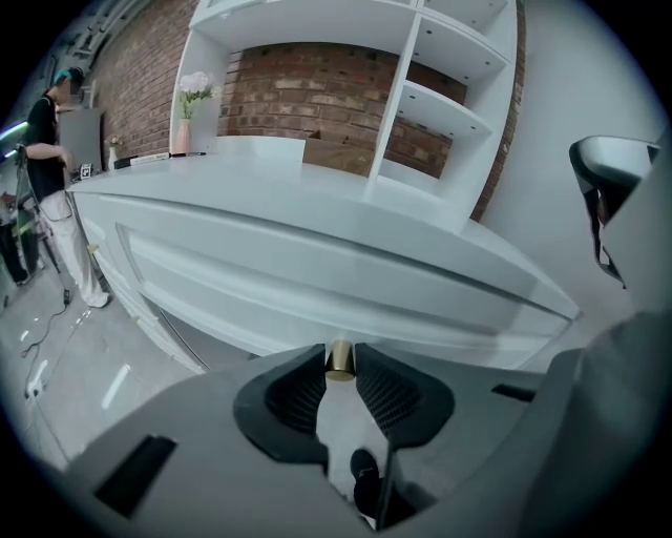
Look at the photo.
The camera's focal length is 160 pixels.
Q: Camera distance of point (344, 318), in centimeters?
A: Roughly 10.3 cm from the viewpoint.
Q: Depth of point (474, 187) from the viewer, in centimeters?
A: Depth: 32.5 cm.
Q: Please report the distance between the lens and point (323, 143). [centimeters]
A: 36.3 cm.
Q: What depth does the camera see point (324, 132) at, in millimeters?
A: About 433 mm from the camera.
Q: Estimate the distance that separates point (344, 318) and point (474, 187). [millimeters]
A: Roughly 494 mm.
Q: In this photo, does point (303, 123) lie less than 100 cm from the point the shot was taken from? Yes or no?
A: Yes
